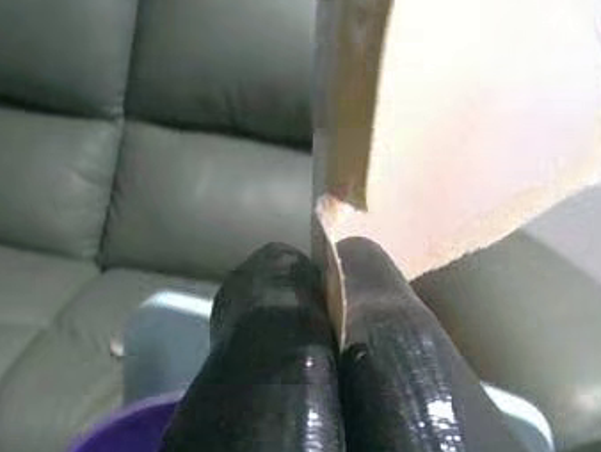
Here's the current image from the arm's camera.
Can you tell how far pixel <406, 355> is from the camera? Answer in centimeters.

It's 6.7 cm away.

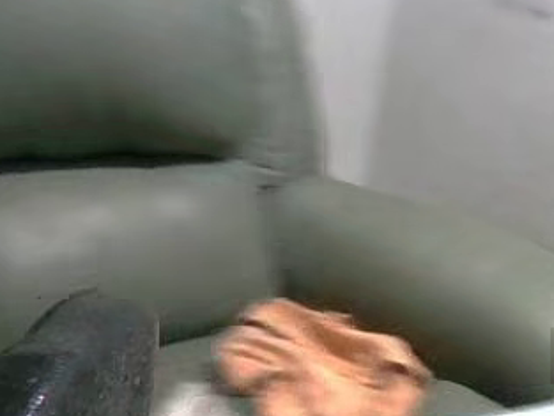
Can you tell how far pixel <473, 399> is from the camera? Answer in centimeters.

It's 82.0 cm away.

